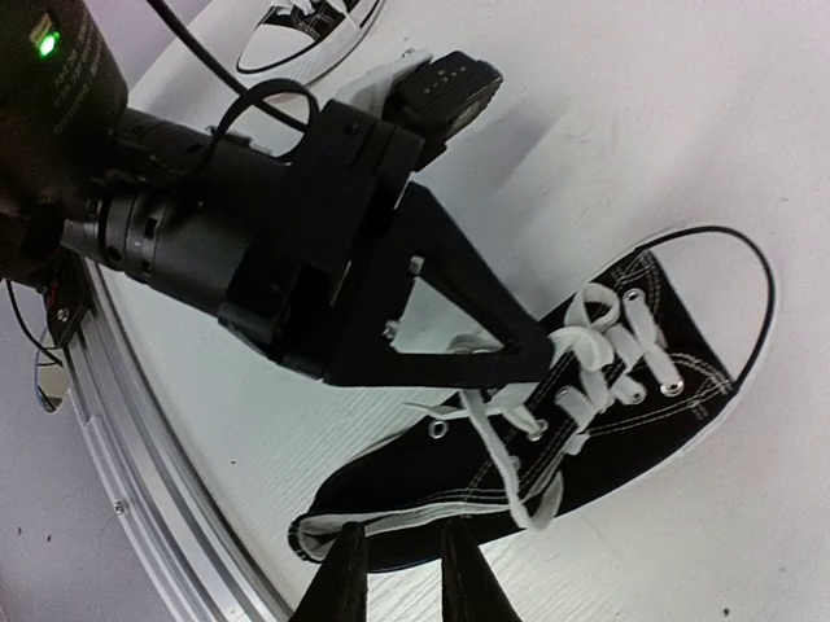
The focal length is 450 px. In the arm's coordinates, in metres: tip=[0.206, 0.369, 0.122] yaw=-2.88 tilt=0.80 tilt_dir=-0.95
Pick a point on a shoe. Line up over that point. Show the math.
Shoe: at (662, 340)
Where the gripper would land: (480, 492)
Gap right in the picture ≈ 0.077 m
Gap up in the picture ≈ 0.056 m
Picture right, in the arm's axes = (cos(yaw), sin(yaw)) = (cos(-2.88), sin(-2.88)) = (-0.966, -0.259)
Picture up, in the arm's axes = (-sin(yaw), cos(yaw)) = (0.259, -0.966)
Move = gap right × picture right + gap up × picture up = 0.077 × (-0.966, -0.259) + 0.056 × (0.259, -0.966) = (-0.060, -0.074) m
Goal = tip + move = (0.206, 0.369) + (-0.060, -0.074) = (0.146, 0.295) m
Length of the move = √((-0.060)² + (-0.074)²) = 0.095 m
Lined up to begin with (within 0.02 m)? 0.095 ≥ 0.02, so no
